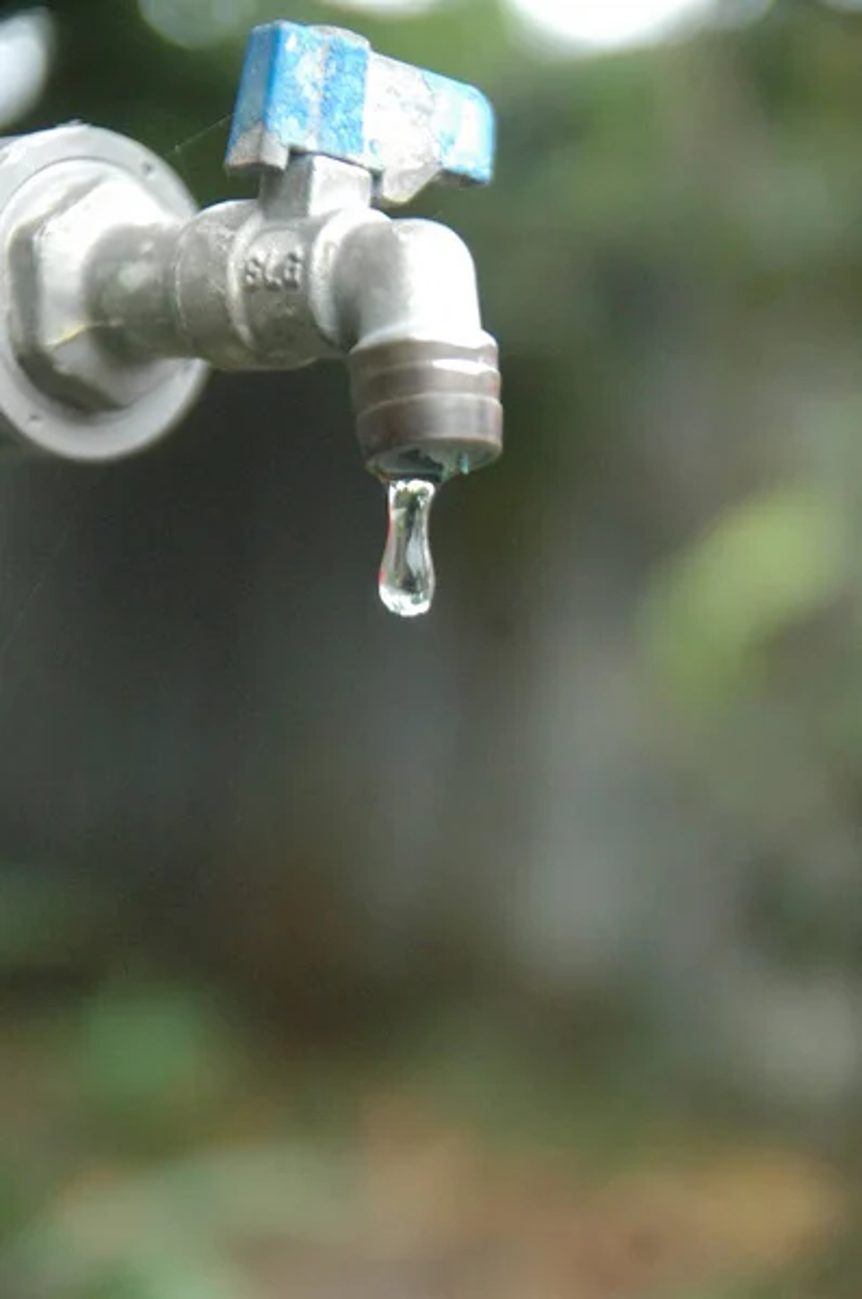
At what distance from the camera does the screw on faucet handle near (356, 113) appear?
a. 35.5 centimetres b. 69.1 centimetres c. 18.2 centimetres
a
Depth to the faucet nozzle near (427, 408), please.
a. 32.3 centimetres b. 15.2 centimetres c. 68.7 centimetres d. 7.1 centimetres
a
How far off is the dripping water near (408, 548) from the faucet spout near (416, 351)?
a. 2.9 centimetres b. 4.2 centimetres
b
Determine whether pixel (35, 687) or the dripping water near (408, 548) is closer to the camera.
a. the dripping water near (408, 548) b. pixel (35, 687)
a
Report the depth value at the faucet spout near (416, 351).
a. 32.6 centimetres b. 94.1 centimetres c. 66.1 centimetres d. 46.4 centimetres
a
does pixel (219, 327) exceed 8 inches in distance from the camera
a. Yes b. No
a
